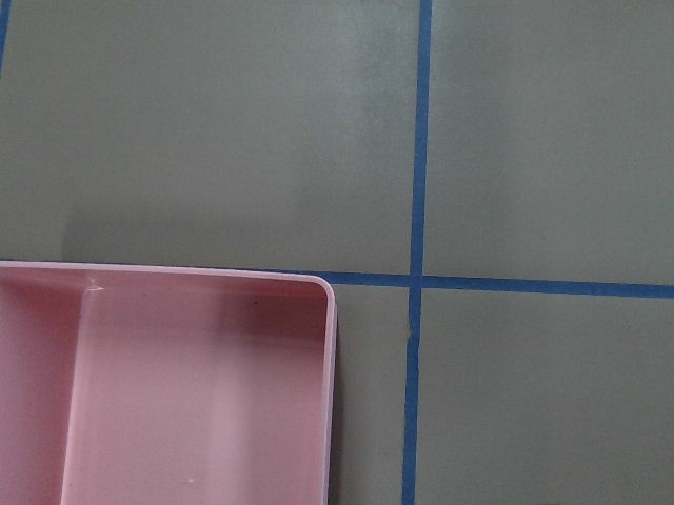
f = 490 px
Find the real distance, not the image one, between the point at (154, 146) and the point at (450, 374). A rough figure will do.
Answer: About 13 inches
depth from camera for the point at (154, 146)
A rough figure will do.
Answer: About 17 inches
How far away from the viewer does the point at (613, 25) sit? A rough figure will do.
Answer: About 16 inches
Which one is more distant from the lens: the point at (269, 279) or the point at (253, 308)?
Answer: The point at (253, 308)
